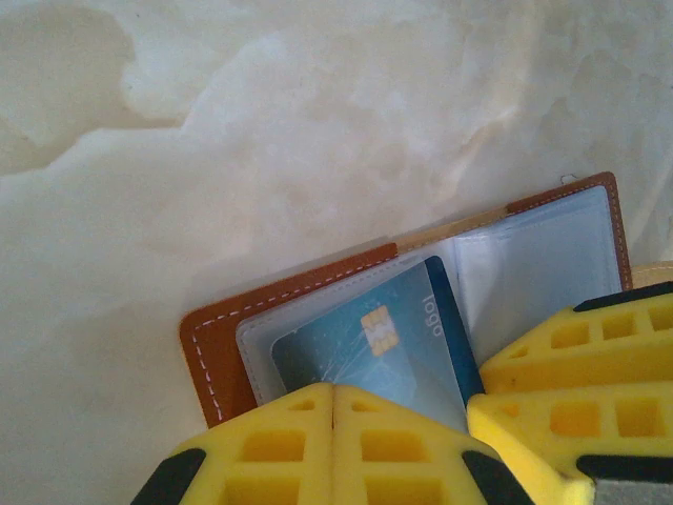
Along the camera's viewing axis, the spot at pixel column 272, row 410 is 8cm out.
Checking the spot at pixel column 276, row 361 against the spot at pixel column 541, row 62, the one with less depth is the spot at pixel column 276, row 361.
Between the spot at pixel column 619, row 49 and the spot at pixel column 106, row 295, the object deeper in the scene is the spot at pixel column 619, row 49.
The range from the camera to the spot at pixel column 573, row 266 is 15cm.
